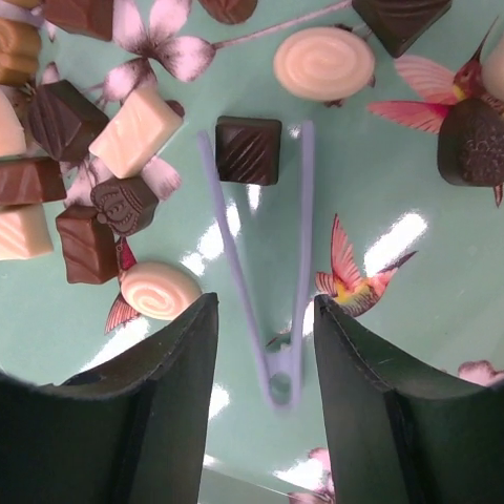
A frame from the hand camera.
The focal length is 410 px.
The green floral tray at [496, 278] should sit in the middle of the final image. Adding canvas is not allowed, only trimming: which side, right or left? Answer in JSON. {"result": "left"}
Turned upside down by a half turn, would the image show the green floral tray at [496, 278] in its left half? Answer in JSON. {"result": "yes"}
